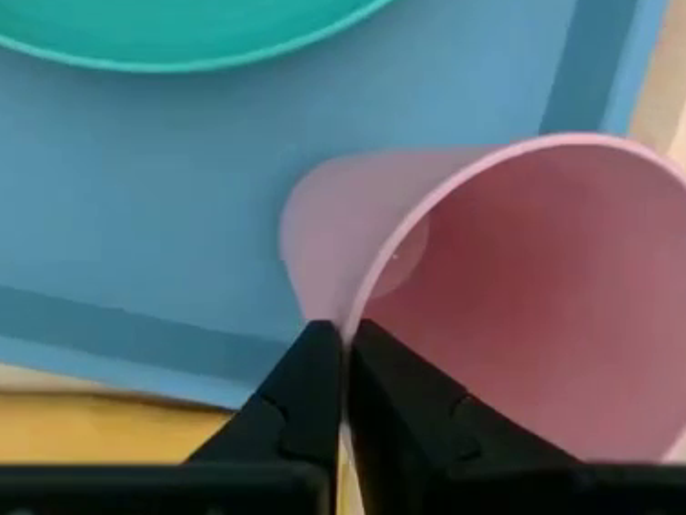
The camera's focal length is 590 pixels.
1. From where this photo was taken, how far away is the spot at (344, 190), in mm?
149 millimeters
2. If I'm looking through this camera, how far away is the spot at (397, 141), in mm?
216 millimeters
3. Find out if the spot at (332, 161) is farther than 300 millimeters from the camera
no
4. nearer the camera? the spot at (80, 82) or the spot at (139, 57)
the spot at (139, 57)
5. Which of the spot at (171, 184) and the spot at (639, 324) is at the greater distance from the camera?
the spot at (171, 184)
